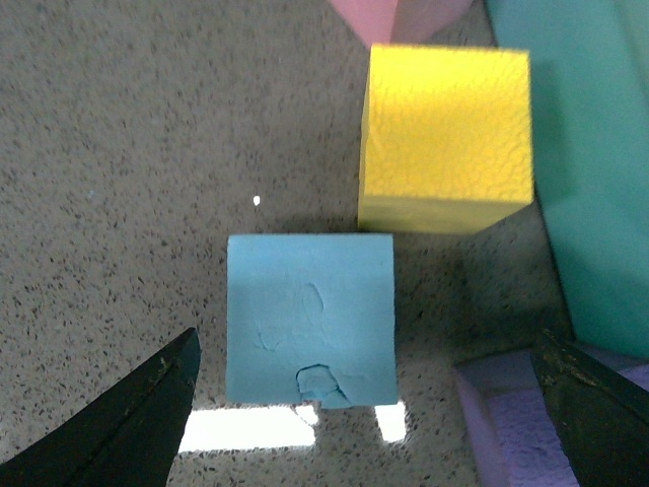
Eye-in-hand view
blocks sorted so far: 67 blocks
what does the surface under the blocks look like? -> it's a grey surface with dark speckles all over it.
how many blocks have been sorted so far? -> 67 blocks
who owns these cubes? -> can't tell from the photo
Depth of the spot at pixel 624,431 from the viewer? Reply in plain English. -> 7.3 centimetres, roughly.
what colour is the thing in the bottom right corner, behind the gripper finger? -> it's purple.
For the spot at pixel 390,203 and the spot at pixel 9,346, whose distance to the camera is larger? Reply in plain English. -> The spot at pixel 9,346, I'd say.
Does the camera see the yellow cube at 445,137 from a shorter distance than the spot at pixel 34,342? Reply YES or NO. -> YES.
